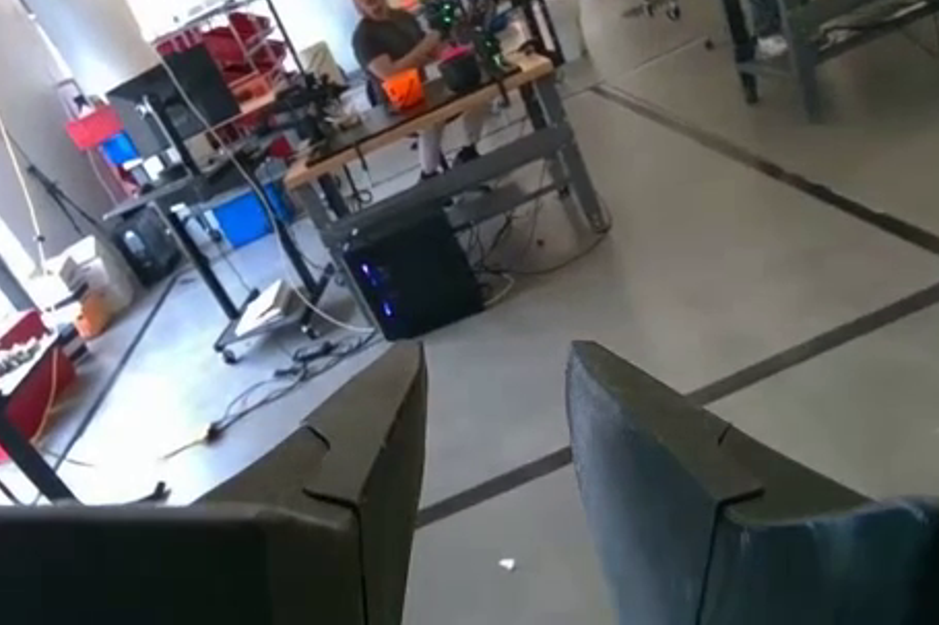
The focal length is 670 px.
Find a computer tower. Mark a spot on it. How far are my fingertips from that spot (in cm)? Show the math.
Where the fingertips would meet: pixel (503, 375), depth ≈ 11.0 cm
Computer tower: pixel (407, 262), depth ≈ 297.9 cm
Ahead = object depth - fingertip depth = 297.9 - 11.0 = 286.9 cm
Right of the fingertips ≈ -16.2 cm
Down from the fingertips ≈ -0.1 cm
Distance = √(ahead² + right² + down²) = √(286.9² + (-16.2)² + (-0.1)²) = 287.4 cm
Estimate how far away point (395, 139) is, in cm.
299.1
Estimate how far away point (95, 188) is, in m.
5.98
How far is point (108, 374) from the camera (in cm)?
439.0
